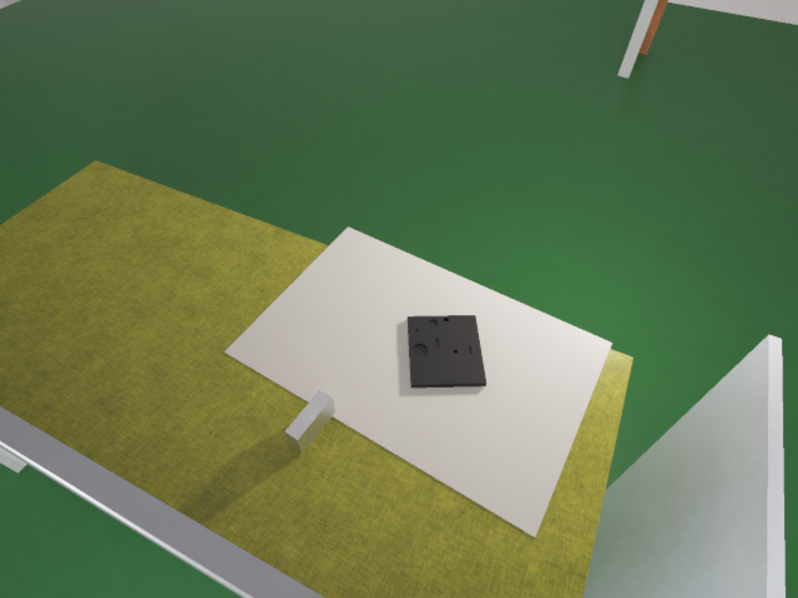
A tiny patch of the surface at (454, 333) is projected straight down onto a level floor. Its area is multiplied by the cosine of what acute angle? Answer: 0°
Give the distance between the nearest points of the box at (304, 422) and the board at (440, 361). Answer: 5.9in
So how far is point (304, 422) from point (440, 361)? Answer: 11.5in
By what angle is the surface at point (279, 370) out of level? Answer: 0°
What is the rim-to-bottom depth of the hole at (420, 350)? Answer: 0.2in
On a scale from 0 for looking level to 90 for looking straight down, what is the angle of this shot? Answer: 51°
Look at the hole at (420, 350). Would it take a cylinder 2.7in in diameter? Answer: no
